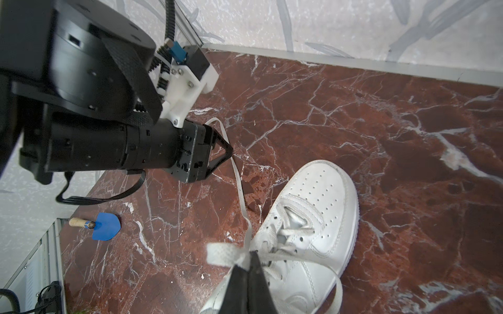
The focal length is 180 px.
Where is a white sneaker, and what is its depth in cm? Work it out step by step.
Pixel: (304, 238)
Edge pixels: (260, 227), (353, 248)
Apparent size = sqrt((353 - 260)^2 + (248 - 227)^2) = 95 px
Real size ≈ 10.4 cm
Distance from the camera = focal length * real size / apparent size = 180 * 10.4 / 95 = 19.7 cm
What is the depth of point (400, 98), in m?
0.256
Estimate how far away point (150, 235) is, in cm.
36.8
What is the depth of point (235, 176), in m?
0.326
